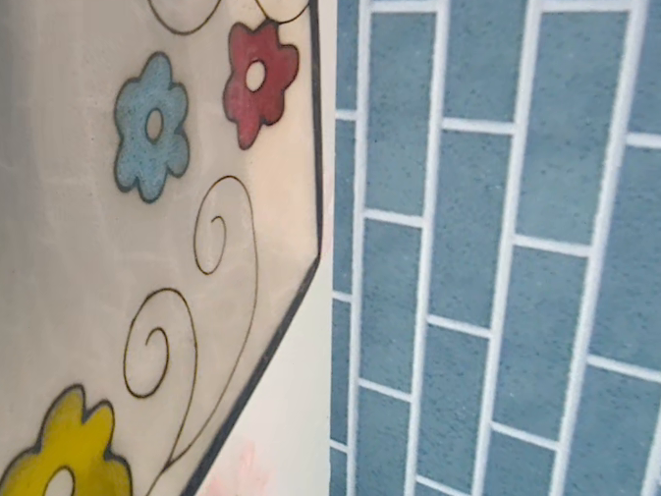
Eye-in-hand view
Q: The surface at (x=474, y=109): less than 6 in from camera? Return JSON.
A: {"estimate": false}
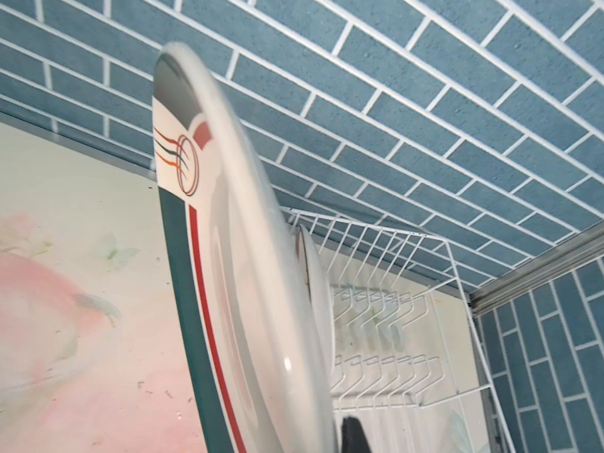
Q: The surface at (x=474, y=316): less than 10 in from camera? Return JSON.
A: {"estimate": false}
